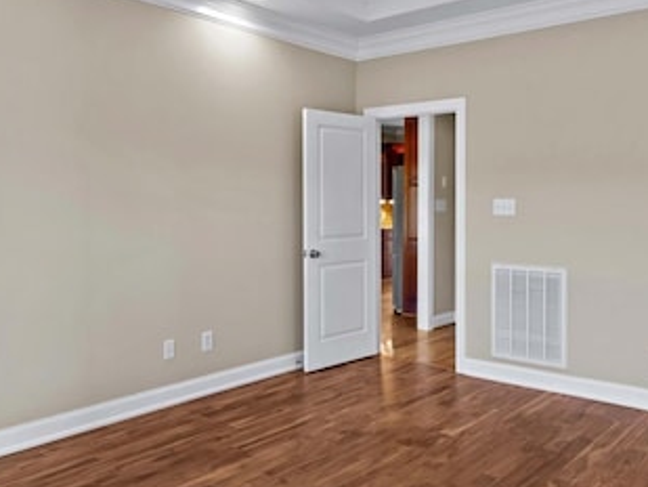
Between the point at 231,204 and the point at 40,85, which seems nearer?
the point at 40,85

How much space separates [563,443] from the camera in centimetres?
355

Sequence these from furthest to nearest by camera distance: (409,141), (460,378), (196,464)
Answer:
(409,141) > (460,378) > (196,464)

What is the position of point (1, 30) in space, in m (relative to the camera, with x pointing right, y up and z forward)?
(-1.73, 1.15, 3.31)

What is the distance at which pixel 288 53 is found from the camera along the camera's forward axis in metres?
4.89

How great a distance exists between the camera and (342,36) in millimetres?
5200

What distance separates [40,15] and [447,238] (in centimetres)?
443

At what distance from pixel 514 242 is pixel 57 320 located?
3.16 metres

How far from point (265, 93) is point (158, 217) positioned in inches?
52.5

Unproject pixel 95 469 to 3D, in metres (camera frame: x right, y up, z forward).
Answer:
(-1.16, -1.14, 3.29)

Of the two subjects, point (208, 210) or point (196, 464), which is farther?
point (208, 210)

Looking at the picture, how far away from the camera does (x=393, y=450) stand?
137 inches

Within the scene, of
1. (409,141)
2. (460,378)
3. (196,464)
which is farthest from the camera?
(409,141)

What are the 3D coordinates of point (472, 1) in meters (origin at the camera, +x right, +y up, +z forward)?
(1.06, 1.72, 4.25)

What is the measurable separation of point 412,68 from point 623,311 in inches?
99.5

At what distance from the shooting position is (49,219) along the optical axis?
3.57 metres

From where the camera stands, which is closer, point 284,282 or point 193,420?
point 193,420

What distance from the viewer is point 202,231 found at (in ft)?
14.3

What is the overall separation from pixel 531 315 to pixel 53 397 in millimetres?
3226

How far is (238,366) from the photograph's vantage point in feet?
15.2

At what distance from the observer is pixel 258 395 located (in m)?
4.41

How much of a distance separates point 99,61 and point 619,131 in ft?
11.1

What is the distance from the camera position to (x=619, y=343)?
4164 millimetres
